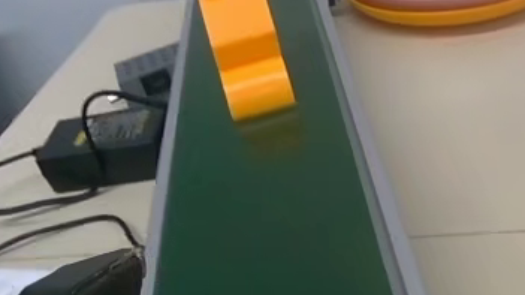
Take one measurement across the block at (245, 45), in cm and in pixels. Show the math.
Real size ≈ 3.2 cm
Edge pixels: (214, 55), (277, 37)
Size in the image = √((277 - 214)² + (55 - 37)²) = 66 px
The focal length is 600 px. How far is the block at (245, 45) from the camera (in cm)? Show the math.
Distance from the camera = focal length · real size / size in the image = 600 · 3.2 / 66 = 29.1 cm
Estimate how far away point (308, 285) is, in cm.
20.5
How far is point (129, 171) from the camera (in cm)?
43.2
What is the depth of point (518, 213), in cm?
32.4
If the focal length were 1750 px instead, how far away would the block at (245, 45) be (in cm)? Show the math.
Distance from the camera = focal length · real size / size in the image = 1750 · 3.2 / 66 = 84.8 cm
